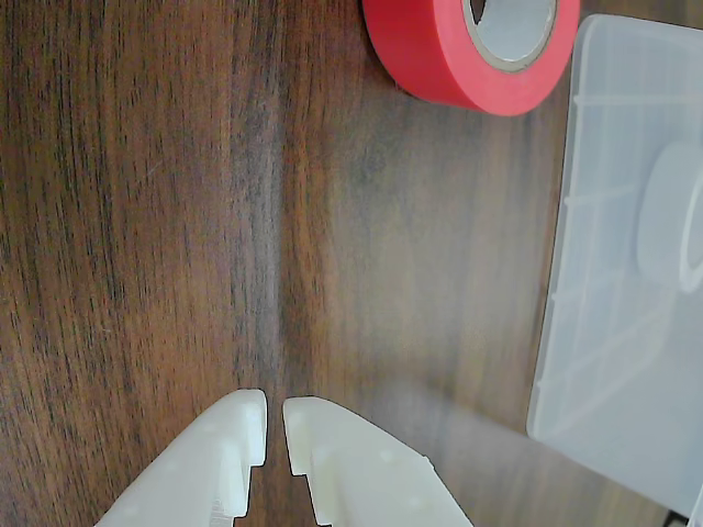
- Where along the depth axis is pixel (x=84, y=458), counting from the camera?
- From the lens, pixel (x=84, y=458) is about 4.6 inches away.
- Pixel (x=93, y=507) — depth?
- Seen from the camera, pixel (x=93, y=507) lies at a depth of 4.8 inches.
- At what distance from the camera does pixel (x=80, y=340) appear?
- Pixel (x=80, y=340) sits 4.2 inches from the camera.
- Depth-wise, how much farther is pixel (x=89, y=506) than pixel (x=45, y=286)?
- From the camera, pixel (x=89, y=506) is more distant than pixel (x=45, y=286) by 0.9 inches.
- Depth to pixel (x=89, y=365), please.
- Pixel (x=89, y=365) is at a depth of 4.3 inches.
